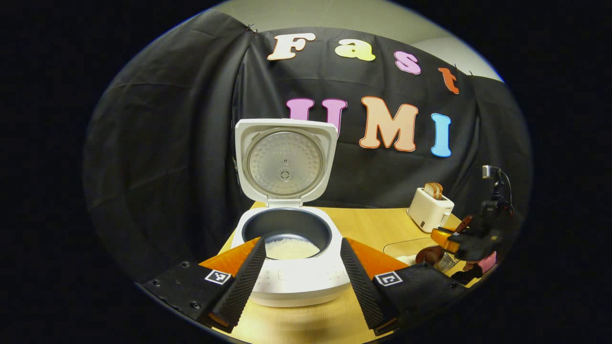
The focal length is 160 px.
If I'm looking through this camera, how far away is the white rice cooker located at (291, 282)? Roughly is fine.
It's 155 mm away.
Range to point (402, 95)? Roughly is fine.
Roughly 578 mm.
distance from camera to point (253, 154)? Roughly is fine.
Roughly 331 mm from the viewpoint.
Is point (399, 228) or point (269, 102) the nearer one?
Point (399, 228) is nearer the lens.
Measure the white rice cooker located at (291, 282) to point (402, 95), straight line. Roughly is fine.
The distance is about 923 mm.
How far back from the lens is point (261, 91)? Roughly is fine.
I'd estimate 678 mm.
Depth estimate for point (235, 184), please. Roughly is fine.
Estimated at 776 mm.
